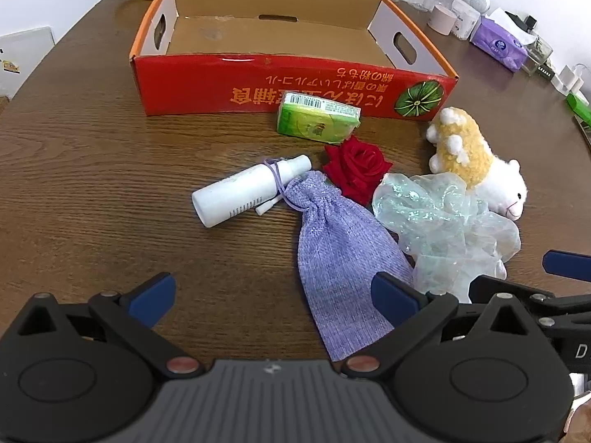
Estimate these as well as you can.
Question: After trading the spots of the green packet seen at <305, 116> and the purple pouch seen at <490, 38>, which way would the green packet seen at <305, 116> have moved in the picture, left or right?
Answer: right

Question: If a portrait-mode effect kept the foreground crisp and blurred the background, which of the purple pouch or the green packet seen at <305, 116> would end up sharper?
Answer: the green packet

Question: Along the camera's left-right direction, which way would the red rose seen at <358, 166> have to move to get closer to the purple pouch: right or left?
Answer: right

Question: If the green packet seen at <305, 116> and the purple pouch swapped places, would the green packet seen at <305, 116> look bigger to the camera afterward?
Answer: no

Question: Which side of the photo, top or bottom, should a crop start from so that the green packet seen at <305, 116> disappears before the purple pouch?
Answer: bottom

